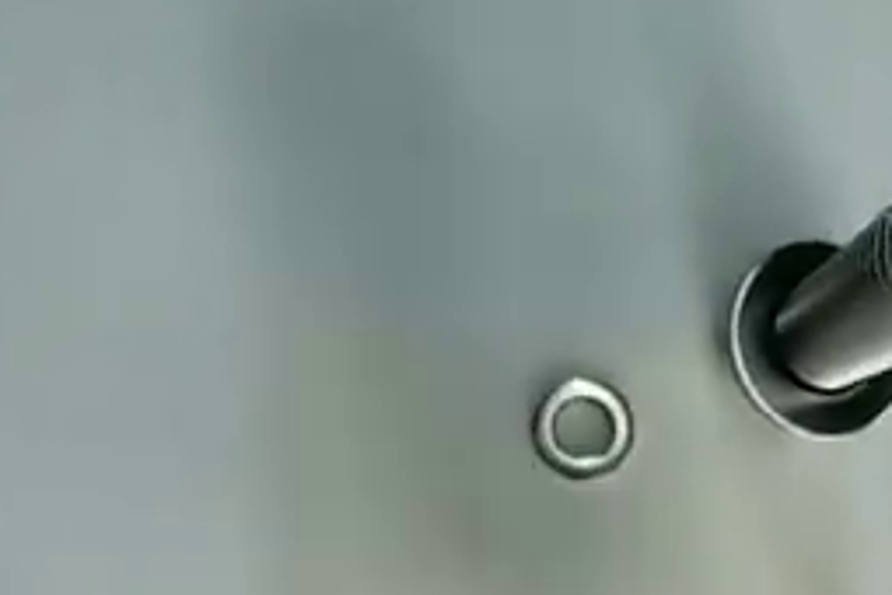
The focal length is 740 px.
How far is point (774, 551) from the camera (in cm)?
13.7
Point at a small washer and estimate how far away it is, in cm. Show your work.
Pixel: (582, 397)
Opposite edges: (533, 428), (631, 428)
Apparent span = 631 - 533 = 98 px
Physical span ≈ 1.9 cm
Distance from the camera = focal length × physical span / apparent span = 740 × 1.9 / 98 = 14.3 cm
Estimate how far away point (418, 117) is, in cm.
15.4
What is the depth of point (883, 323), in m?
0.090
